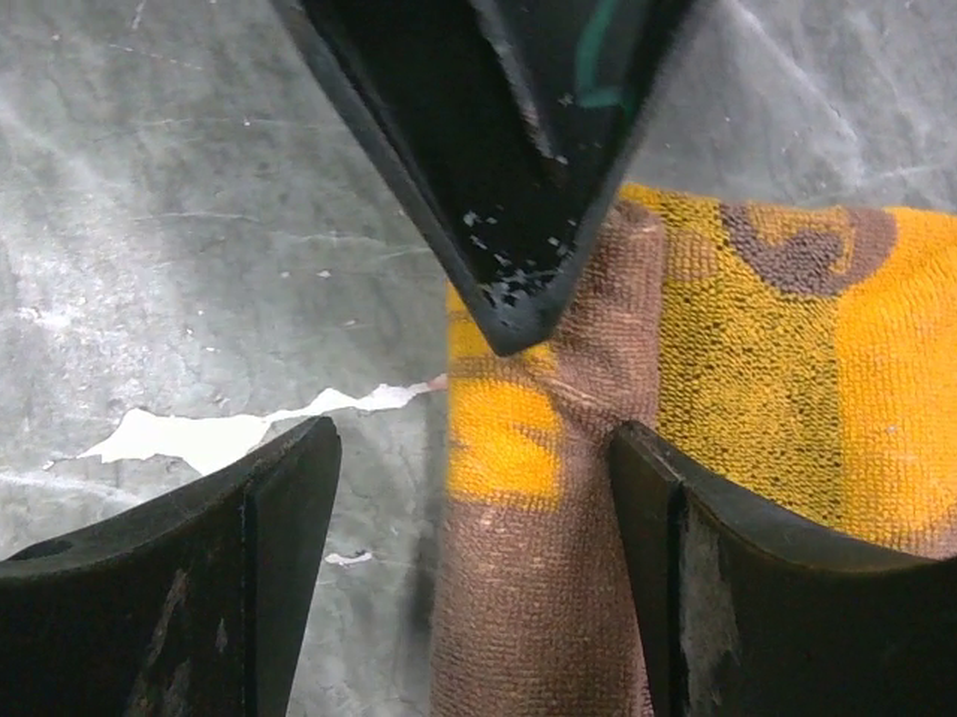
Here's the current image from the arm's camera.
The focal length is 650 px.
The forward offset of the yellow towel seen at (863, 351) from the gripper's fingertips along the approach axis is 18 millimeters.
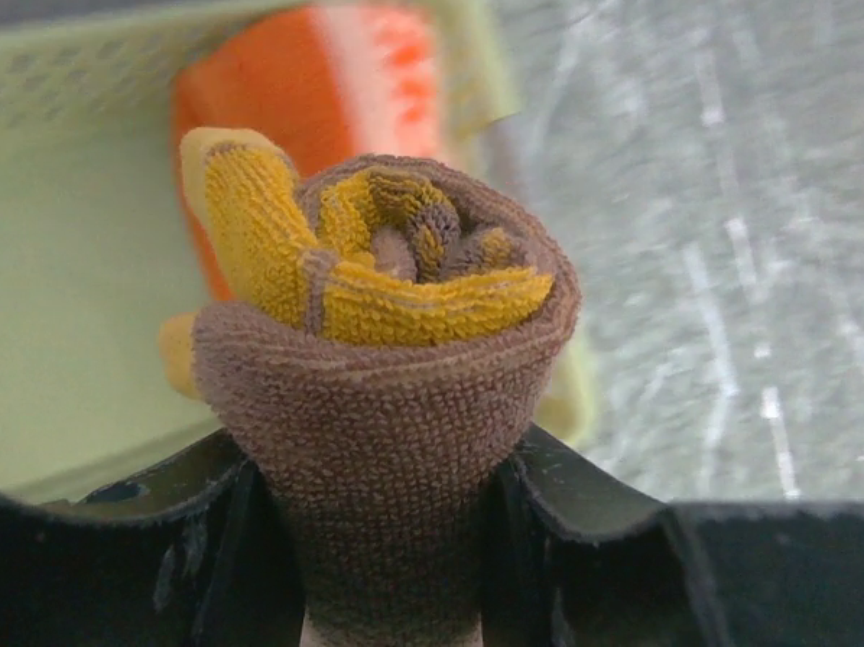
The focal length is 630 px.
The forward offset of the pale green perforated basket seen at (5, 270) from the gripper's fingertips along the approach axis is 97 millimeters.
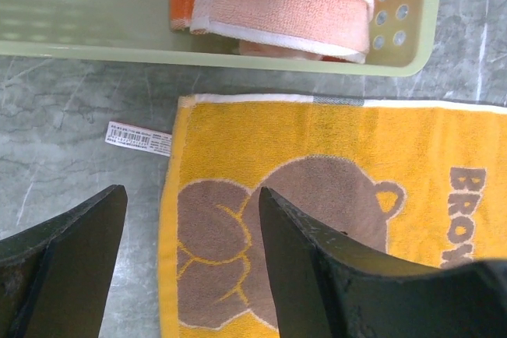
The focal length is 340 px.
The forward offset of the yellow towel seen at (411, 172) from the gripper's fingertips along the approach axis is 94 millimeters.
